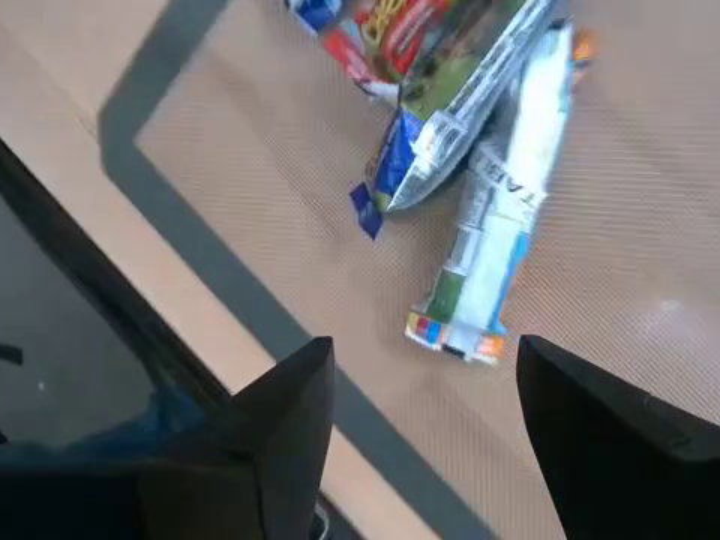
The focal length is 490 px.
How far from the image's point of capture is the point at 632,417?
66 millimetres

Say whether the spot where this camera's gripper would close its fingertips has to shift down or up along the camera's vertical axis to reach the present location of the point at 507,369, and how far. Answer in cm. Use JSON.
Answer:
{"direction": "down", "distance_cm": 2.5}

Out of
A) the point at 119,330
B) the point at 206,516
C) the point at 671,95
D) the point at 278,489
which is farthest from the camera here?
the point at 119,330

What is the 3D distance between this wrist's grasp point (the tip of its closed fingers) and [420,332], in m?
0.10

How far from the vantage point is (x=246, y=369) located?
254mm

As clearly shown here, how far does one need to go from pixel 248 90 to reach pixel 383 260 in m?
0.10

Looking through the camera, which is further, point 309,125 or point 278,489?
point 309,125

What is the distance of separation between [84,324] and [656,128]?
0.31 metres

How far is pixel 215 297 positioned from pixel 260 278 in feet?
0.09

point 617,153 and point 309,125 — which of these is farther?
point 309,125

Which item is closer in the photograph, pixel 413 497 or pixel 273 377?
pixel 273 377

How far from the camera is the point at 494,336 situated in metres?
0.20

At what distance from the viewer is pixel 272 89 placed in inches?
9.01

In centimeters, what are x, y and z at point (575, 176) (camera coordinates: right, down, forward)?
(8.9, -3.9, 19.8)

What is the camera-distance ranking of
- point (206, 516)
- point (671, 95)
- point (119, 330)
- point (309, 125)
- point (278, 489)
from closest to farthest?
point (206, 516)
point (278, 489)
point (671, 95)
point (309, 125)
point (119, 330)

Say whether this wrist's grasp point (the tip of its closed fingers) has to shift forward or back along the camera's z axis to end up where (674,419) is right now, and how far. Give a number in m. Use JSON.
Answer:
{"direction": "back", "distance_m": 0.044}

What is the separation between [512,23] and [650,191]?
0.09 metres

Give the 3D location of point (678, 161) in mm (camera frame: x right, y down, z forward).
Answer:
(125, -43, 185)

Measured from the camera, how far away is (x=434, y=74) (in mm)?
175

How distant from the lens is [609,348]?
0.638 feet

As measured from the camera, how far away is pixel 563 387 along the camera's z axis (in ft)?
0.26

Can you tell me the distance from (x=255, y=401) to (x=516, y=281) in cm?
15.6

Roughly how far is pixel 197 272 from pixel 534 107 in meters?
0.18

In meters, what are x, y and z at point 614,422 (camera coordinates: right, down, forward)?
(0.035, 0.021, 0.066)

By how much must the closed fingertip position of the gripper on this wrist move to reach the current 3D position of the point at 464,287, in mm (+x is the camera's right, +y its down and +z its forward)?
(25, -12, 78)

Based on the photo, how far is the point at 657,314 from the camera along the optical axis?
187 millimetres

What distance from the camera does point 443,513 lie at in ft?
0.76
